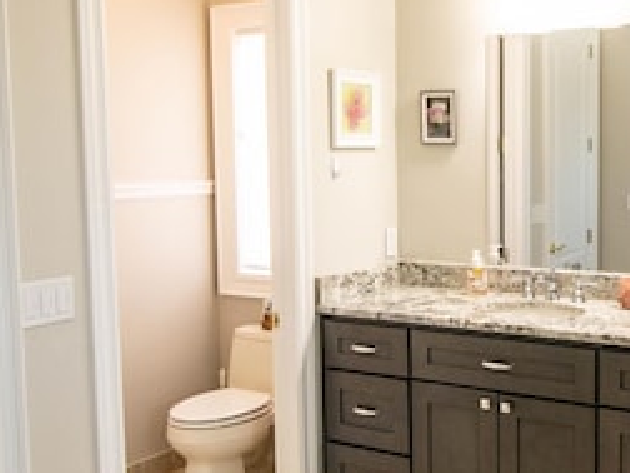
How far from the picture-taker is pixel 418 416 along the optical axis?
10.0 ft

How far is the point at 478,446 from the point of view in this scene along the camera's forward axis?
290cm

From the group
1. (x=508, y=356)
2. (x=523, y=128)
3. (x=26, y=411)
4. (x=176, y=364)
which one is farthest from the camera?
(x=176, y=364)

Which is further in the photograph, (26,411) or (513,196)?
(513,196)

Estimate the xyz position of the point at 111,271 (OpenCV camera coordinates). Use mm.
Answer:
(-547, 97, 2504)

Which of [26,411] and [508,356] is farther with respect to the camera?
[508,356]

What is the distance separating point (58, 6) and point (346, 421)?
1.74 m

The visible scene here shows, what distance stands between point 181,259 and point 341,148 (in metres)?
1.17

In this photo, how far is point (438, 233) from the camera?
3.58 meters

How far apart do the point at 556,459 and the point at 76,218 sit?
1.61 m

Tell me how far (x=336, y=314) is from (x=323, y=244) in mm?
273

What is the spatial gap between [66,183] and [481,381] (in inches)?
56.4

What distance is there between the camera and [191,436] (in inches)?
139

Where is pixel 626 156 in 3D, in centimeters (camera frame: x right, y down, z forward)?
(114, -29, 308)

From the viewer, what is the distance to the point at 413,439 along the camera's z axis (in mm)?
3072

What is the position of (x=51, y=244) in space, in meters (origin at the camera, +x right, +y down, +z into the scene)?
(-0.66, 0.02, 2.36)

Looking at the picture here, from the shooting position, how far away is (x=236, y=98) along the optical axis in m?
4.20

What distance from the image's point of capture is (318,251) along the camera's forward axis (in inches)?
129

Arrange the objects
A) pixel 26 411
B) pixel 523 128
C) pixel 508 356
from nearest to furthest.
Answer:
pixel 26 411 → pixel 508 356 → pixel 523 128

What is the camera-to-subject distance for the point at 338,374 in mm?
3251

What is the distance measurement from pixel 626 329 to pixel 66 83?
5.77 feet

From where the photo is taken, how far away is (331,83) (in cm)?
331
